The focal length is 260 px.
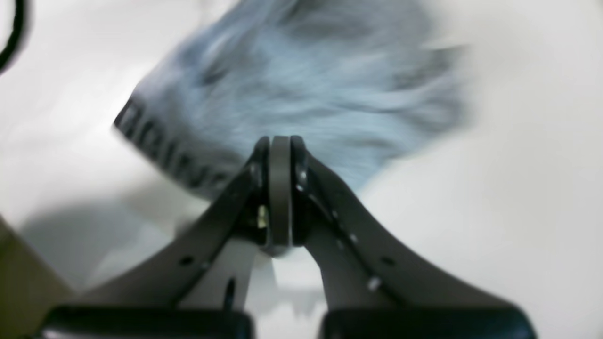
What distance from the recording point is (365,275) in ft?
0.18

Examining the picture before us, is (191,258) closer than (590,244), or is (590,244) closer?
(191,258)

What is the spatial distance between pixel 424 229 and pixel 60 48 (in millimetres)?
328

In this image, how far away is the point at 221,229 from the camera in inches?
2.72

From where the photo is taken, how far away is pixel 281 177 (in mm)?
93

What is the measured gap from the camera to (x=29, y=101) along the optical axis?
0.20 metres

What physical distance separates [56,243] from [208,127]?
14.6 centimetres

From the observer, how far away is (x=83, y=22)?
202 millimetres

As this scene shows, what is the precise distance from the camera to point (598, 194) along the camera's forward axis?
0.23 m

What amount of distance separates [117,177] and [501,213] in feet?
1.04

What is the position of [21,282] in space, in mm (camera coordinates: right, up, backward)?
(-211, -85, -190)

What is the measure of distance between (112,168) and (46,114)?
6.7 cm

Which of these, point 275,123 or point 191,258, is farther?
point 275,123

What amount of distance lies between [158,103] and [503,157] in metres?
0.29

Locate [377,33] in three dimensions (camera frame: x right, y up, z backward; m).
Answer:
(0.063, 0.114, -0.216)

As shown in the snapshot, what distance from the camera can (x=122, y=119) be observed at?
20.1 centimetres

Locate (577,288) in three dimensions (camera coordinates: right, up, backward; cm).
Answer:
(24.4, -10.5, -22.3)

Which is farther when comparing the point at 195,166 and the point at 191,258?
the point at 195,166

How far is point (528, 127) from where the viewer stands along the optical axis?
223 millimetres

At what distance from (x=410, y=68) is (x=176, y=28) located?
19.4 cm

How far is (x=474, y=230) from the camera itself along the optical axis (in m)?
0.22
